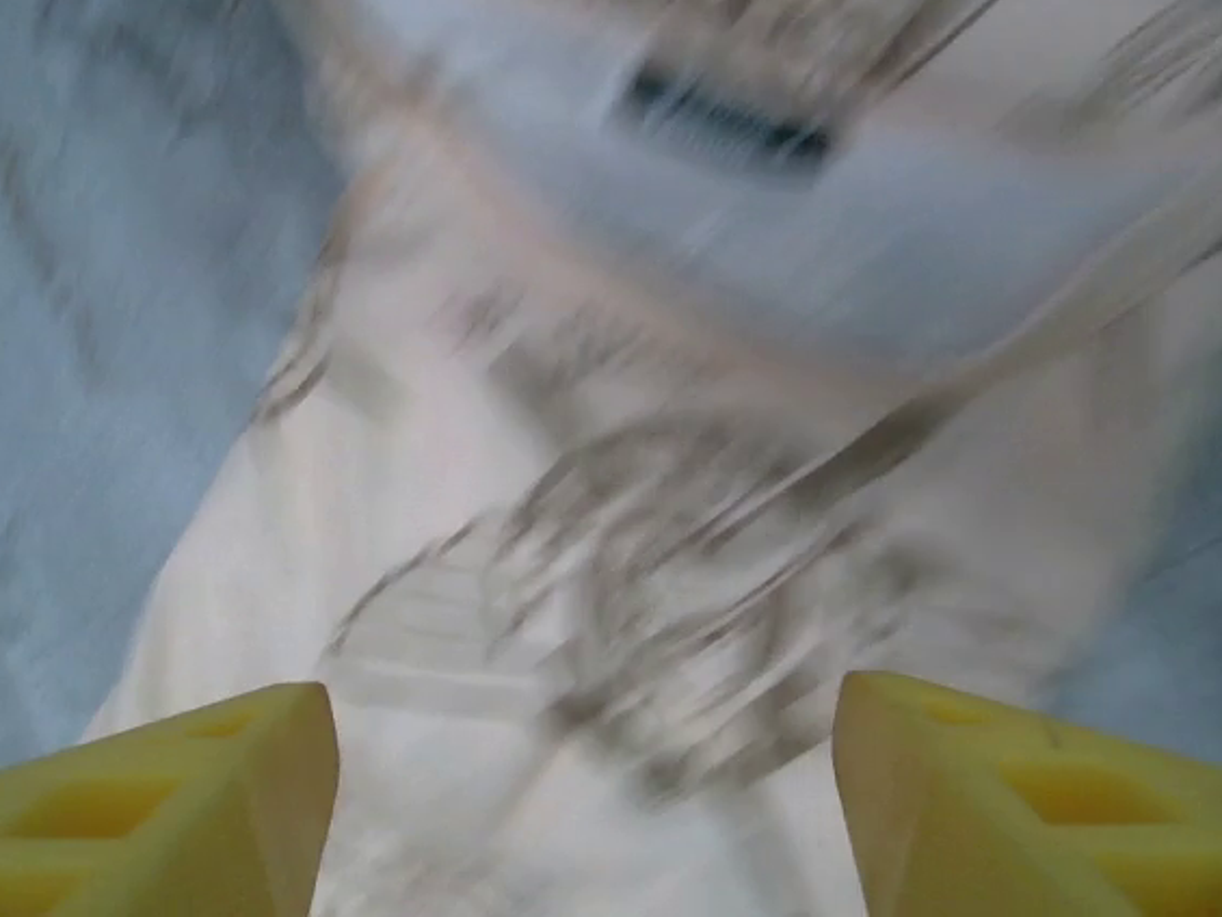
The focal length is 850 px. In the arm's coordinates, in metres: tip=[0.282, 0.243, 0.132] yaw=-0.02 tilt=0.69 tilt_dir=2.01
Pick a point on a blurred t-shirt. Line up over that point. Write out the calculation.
Blurred t-shirt: pixel (595, 528)
Where the gripper would land: (745, 622)
Gap right in the picture ≈ -0.029 m
Gap up in the picture ≈ 0.021 m
Picture right, in the arm's axes = (cos(yaw), sin(yaw)) = (cos(-0.02), sin(-0.02)) = (1.000, -0.020)
Picture up, in the arm's axes = (-sin(yaw), cos(yaw)) = (0.020, 1.000)
Move = gap right × picture right + gap up × picture up = -0.029 × (1.000, -0.020) + 0.021 × (0.020, 1.000) = (-0.029, 0.022) m
Target = tip + move = (0.282, 0.243) + (-0.029, 0.022) = (0.253, 0.265) m
Length of the move = √((-0.029)² + 0.022²) = 0.036 m
Already lined up (within 0.02 m)? 0.036 ≥ 0.02, so no
